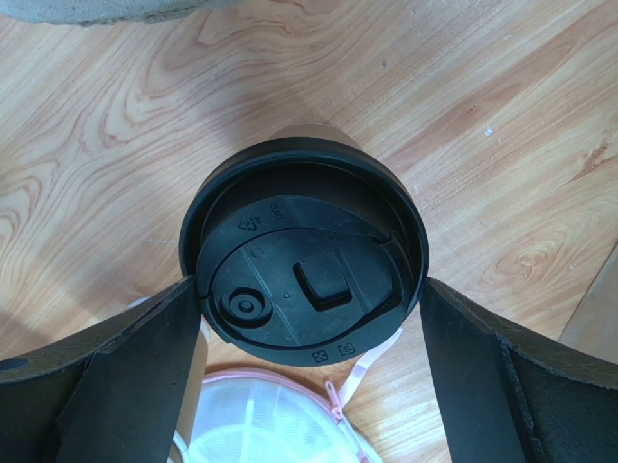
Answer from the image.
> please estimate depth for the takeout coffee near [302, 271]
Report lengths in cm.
13.5 centimeters.
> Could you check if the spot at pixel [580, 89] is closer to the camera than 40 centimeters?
Yes.
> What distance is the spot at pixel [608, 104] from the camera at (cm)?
20.5 centimeters.
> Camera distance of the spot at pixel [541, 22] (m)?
0.190 meters.
